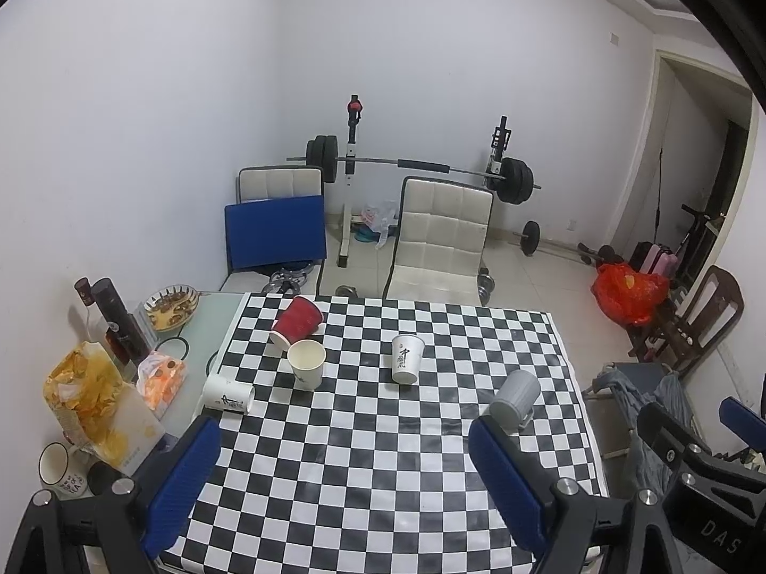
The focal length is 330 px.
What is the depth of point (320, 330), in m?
0.78
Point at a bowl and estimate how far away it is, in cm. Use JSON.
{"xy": [171, 307], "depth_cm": 81.5}
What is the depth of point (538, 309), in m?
1.94
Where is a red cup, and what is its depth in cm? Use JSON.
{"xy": [297, 321], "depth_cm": 72.3}
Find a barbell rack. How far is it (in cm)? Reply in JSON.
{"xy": [415, 164], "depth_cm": 188.2}
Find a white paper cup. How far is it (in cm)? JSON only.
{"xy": [228, 394], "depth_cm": 58.9}
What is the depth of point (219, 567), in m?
0.40
